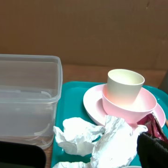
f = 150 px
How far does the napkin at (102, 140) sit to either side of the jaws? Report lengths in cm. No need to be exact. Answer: 5 cm right
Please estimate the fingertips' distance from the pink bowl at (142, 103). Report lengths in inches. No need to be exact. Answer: 12 in
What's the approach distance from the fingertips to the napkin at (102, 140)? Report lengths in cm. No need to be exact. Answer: 8 cm
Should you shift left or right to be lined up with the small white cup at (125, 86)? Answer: right
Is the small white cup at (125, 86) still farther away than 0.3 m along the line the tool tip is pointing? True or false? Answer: false
